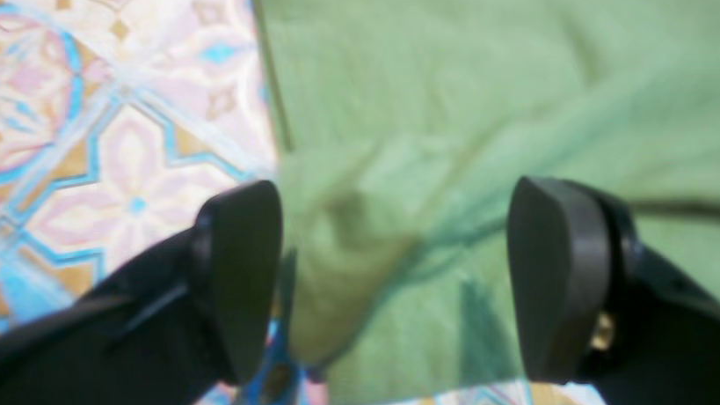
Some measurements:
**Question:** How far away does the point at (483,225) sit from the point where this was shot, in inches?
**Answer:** 7.6 inches

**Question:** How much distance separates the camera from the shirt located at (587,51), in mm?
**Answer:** 212 millimetres

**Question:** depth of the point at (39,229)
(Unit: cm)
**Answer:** 20.8 centimetres

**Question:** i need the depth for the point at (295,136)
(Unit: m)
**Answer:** 0.211 metres

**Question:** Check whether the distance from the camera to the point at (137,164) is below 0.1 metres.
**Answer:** No

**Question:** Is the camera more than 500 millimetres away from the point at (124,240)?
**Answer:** No

